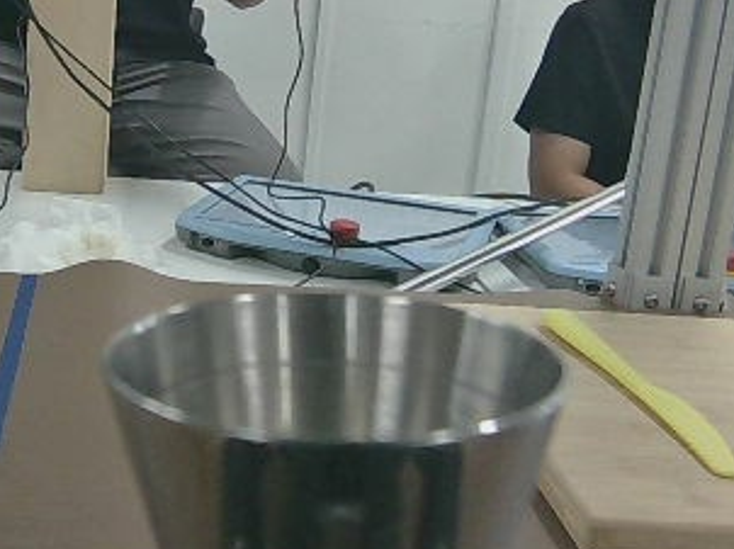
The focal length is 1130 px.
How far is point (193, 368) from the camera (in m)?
0.165
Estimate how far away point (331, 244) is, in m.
1.064
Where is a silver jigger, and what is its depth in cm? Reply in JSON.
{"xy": [339, 450], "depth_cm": 12.7}
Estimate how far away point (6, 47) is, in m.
1.624
